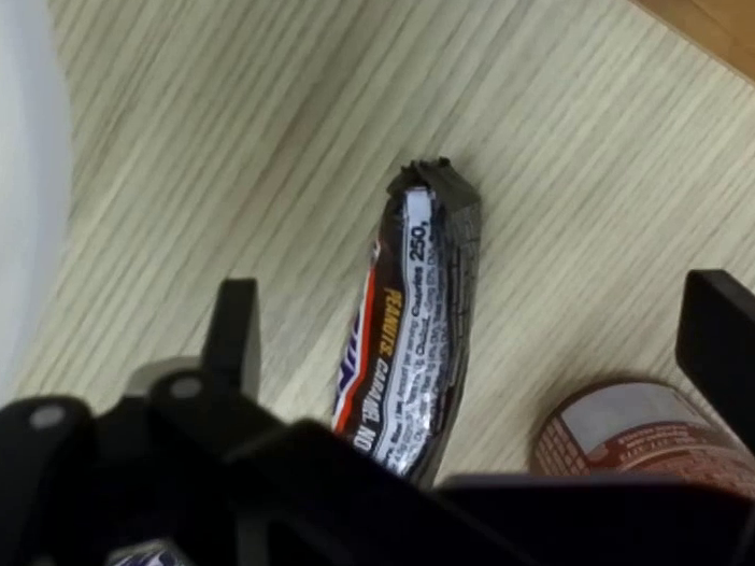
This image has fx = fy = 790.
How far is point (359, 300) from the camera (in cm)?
21.8
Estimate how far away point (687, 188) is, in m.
0.224
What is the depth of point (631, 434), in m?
0.205
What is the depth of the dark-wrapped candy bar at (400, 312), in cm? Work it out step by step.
Actual size ≈ 3.1 cm
Endpoints: (360, 302), (470, 332)
Size in the image = √((470 - 360)² + (332 - 302)²) = 114 px
Depth = focal length · actual size / size in the image = 790 · 3.1 / 114 = 21.5 cm
